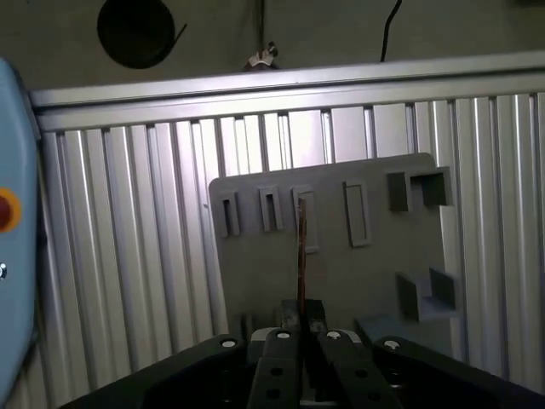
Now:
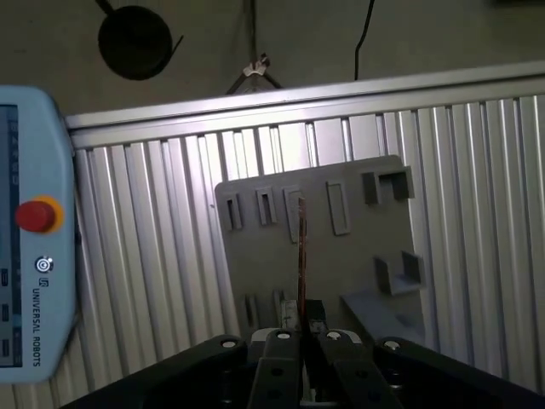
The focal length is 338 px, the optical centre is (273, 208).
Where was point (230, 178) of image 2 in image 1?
[228, 173]
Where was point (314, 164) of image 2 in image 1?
[329, 161]
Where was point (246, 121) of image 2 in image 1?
[250, 106]
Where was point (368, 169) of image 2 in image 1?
[394, 169]
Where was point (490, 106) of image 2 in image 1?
[541, 99]
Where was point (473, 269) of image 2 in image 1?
[513, 293]
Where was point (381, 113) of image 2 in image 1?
[412, 103]
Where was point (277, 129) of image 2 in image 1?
[286, 116]
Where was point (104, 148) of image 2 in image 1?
[78, 132]
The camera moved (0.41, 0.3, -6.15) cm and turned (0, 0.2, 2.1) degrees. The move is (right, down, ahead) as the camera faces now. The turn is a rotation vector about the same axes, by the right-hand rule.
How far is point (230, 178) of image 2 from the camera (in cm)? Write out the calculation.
Match in image 1: (228, 173)
Lens distortion: small
Corrected for the turn = (228, 173) rotated by (0, -0.2, -2.1) degrees = (226, 175)
Parallax in x = 226 - 230 = -4 px, too small to triangulate
Depth by eye ≈ 36.6 cm
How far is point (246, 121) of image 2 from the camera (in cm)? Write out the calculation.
Match in image 1: (250, 106)
Lens distortion: small
Corrected for the turn = (250, 106) rotated by (0, -0.2, -2.1) degrees = (245, 107)
Parallax in y = 107 - 121 = -14 px
Pixels from centre = 107 - 208 = -101 px
Depth = (focal length * move down - pixels from centre * move ahead) / parallax = (338 * 0.3 - (-101) * (-6.15)) / (-14) = (101.4 - 621.15) / (-14) = -519.75 / (-14) = 37.1 cm
